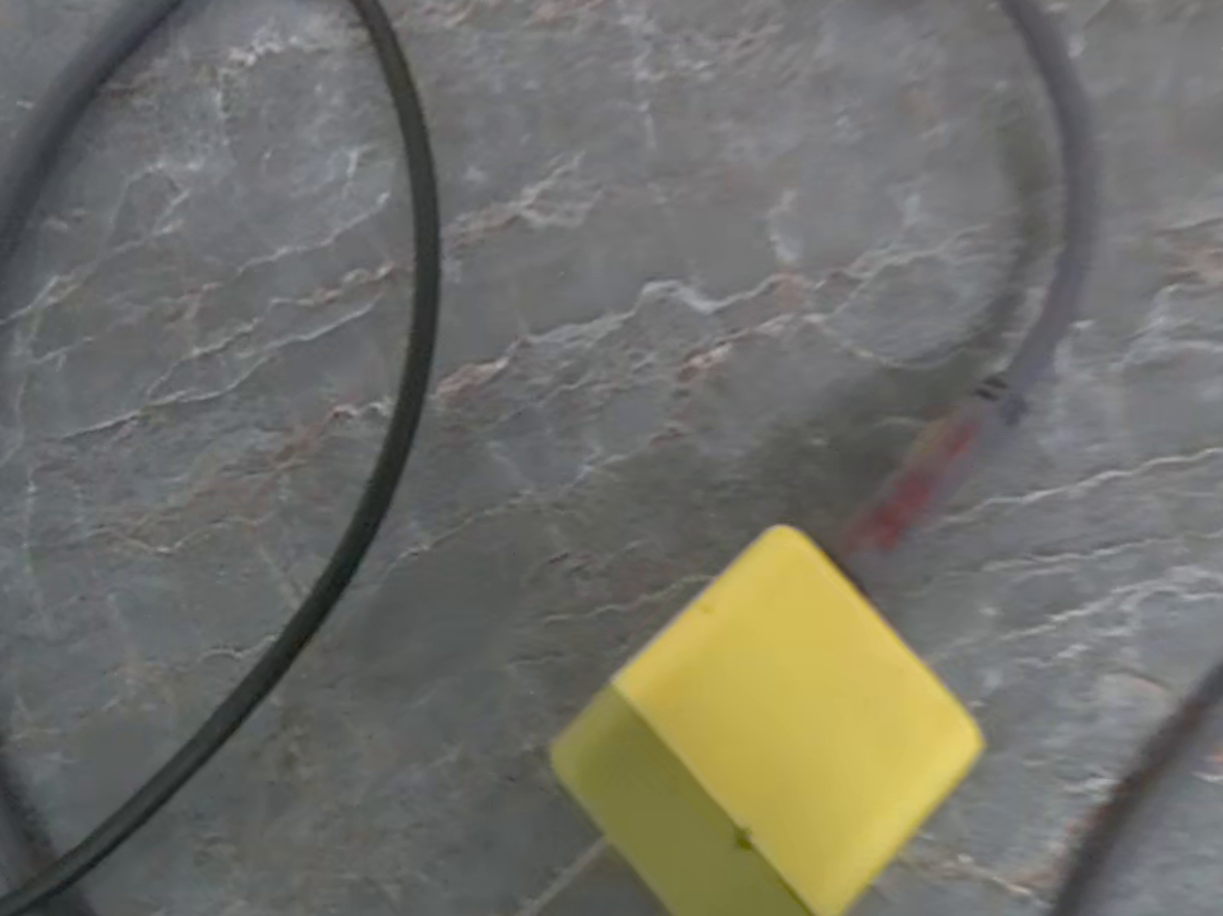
1. check: width of the yellow charger cube located at column 766, row 764 < 0.08 metres? Write 1 for yes and 0 for no. (Use 'N/A' if it's out of view.)
1
